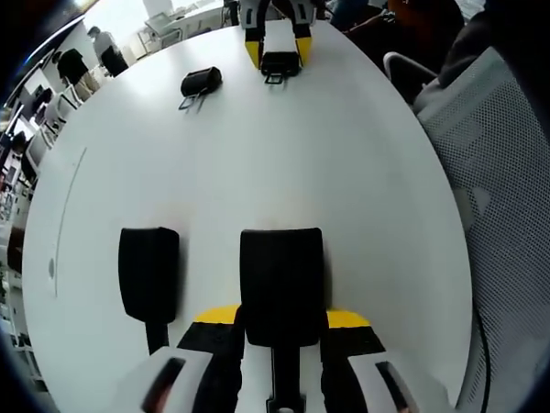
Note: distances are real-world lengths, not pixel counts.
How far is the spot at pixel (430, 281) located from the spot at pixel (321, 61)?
326 millimetres
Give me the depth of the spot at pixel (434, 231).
130 millimetres
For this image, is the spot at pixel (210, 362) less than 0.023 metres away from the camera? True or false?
false
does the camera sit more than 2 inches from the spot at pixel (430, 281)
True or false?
true
